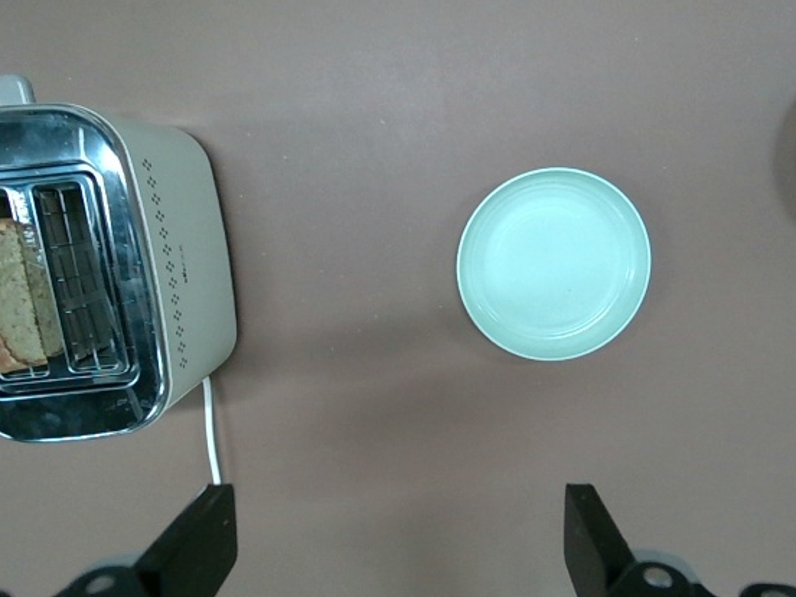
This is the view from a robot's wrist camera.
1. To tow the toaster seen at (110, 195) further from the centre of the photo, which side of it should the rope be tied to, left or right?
left
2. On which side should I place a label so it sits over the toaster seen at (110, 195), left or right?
left
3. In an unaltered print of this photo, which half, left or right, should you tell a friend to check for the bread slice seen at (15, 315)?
left
